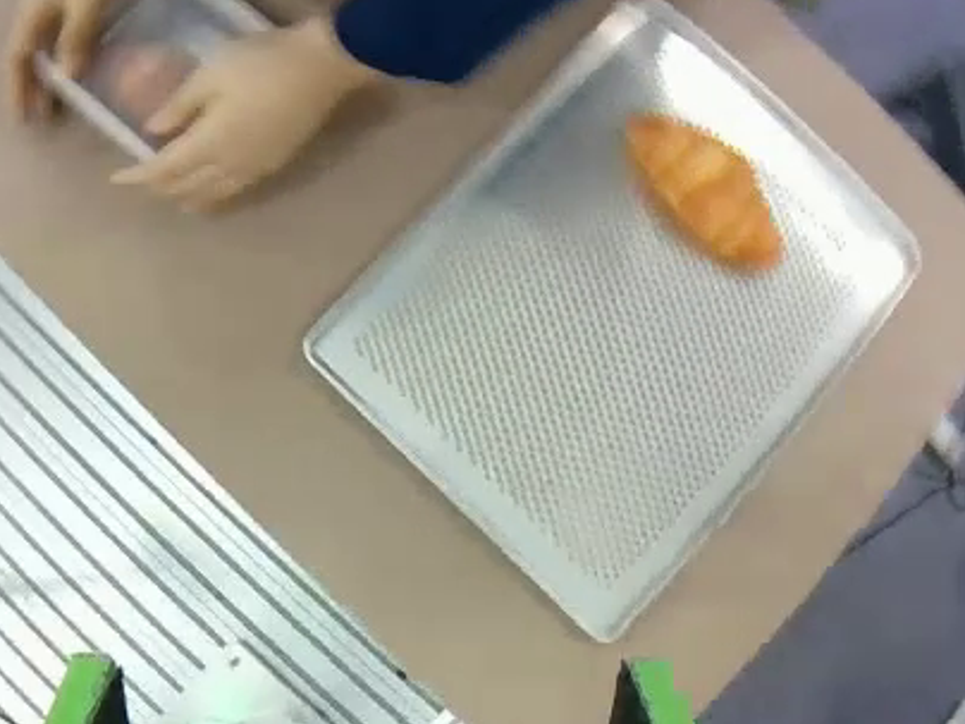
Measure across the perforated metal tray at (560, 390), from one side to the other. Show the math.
True size ≈ 30.6 cm
Edges: (472, 168), (771, 450)
Size in the image = √((771 - 472)² + (450 - 168)²) = 411 px
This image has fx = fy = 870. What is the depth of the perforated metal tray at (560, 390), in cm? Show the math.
Distance = focal length × true size / size in the image = 870 × 30.6 / 411 = 64.8 cm
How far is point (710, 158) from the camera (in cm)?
57.0
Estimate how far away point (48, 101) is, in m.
0.632
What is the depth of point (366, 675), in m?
0.747
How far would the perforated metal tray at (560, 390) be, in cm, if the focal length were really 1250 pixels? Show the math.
Distance = focal length × true size / size in the image = 1250 × 30.6 / 411 = 93.1 cm
